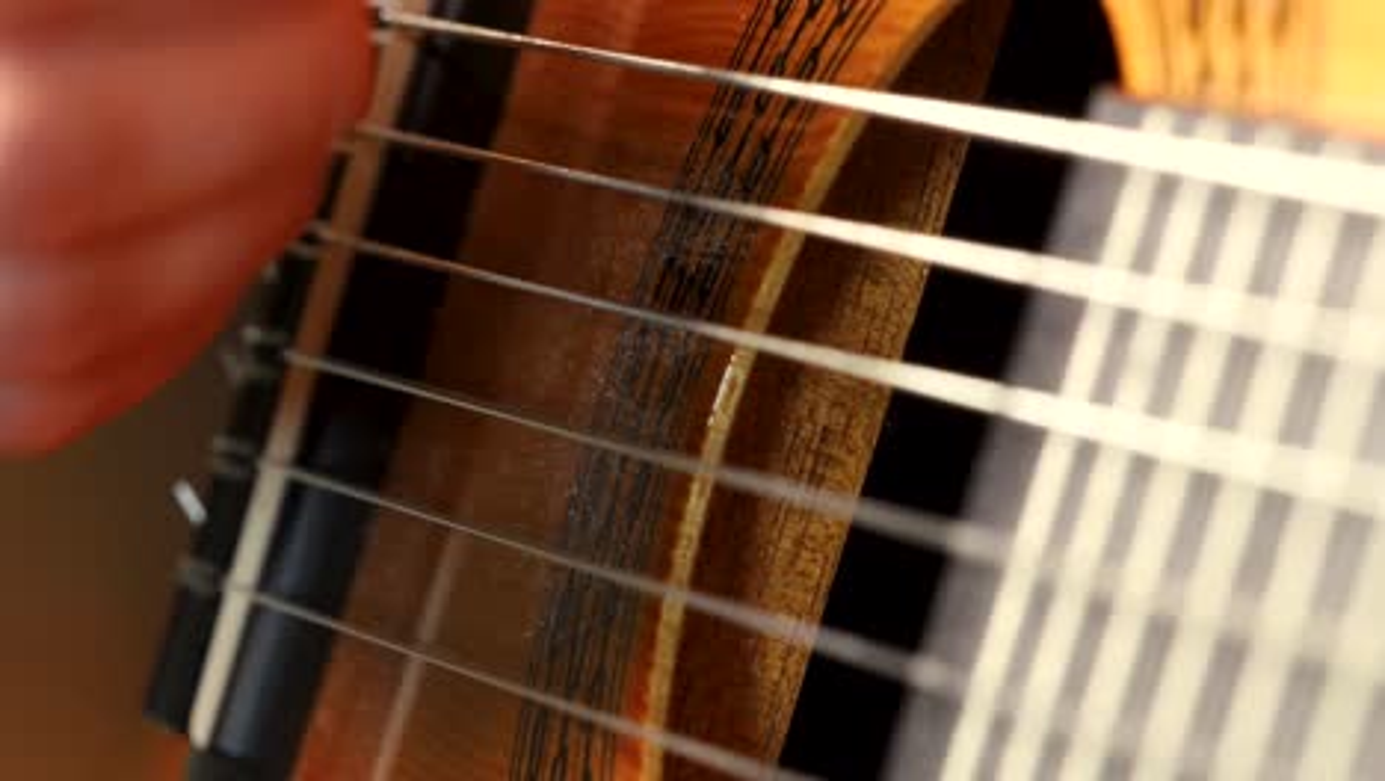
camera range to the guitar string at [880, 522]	22.3 cm
